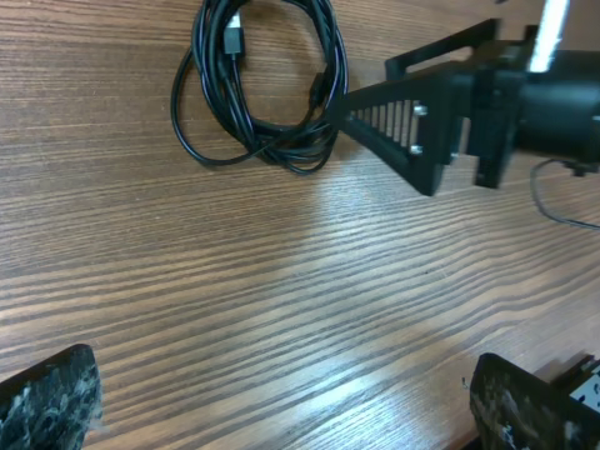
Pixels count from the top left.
Okay, pixel <534, 55> versus pixel <258, 24>: which one's closer to the camera? Answer: Pixel <534, 55>
Judge whether pixel <594, 300> lies more than 800 millimetres away from the camera. Answer: No
Roughly how far is pixel <594, 300> from pixel <534, 410> in the actual scene? Say it as you would aloud. Answer: Five hundred fifty-three millimetres
